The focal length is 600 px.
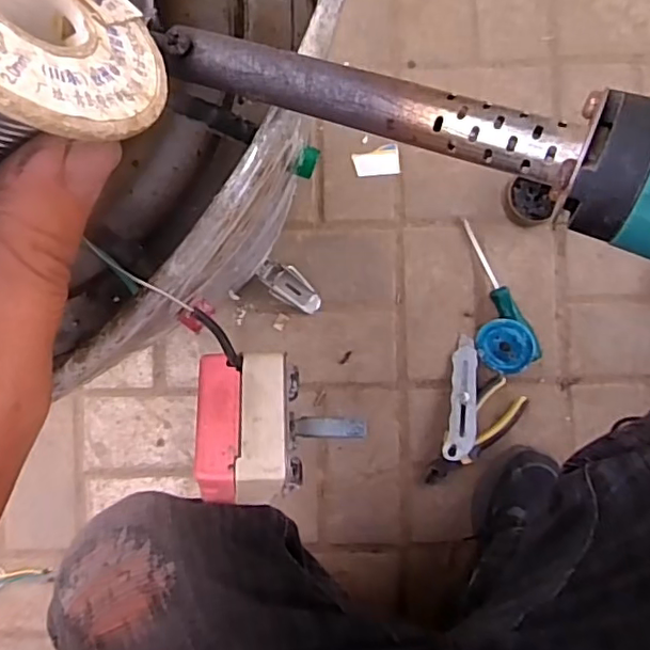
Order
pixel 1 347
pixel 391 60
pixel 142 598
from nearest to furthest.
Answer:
1. pixel 1 347
2. pixel 142 598
3. pixel 391 60

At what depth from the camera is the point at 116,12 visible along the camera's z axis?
0.118 metres

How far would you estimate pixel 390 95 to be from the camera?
11.9cm

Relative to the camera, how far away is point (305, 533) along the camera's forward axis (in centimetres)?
75.2

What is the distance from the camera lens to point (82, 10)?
112 mm

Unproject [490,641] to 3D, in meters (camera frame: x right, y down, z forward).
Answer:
(0.119, 0.228, 0.456)

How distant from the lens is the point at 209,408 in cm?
15.9

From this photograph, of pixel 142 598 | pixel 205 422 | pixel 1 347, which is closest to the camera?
pixel 1 347

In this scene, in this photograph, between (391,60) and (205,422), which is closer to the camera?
(205,422)

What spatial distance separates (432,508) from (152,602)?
0.480m

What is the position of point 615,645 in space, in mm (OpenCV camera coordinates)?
(181, 200, 400)

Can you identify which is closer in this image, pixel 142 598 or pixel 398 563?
pixel 142 598

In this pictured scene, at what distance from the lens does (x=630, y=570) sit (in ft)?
1.283

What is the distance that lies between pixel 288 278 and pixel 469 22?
1.265 feet

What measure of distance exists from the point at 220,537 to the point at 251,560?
2.7 centimetres

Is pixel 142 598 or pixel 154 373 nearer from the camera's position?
pixel 142 598

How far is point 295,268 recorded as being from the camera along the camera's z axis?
0.719 meters

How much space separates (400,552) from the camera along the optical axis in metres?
0.758

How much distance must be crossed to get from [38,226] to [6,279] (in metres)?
0.011

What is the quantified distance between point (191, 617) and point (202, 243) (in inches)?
10.42

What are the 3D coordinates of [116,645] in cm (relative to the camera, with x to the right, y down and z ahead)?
(-11.2, 17.1, 32.5)

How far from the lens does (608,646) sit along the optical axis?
0.402m

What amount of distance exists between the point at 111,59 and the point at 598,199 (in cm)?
9.4
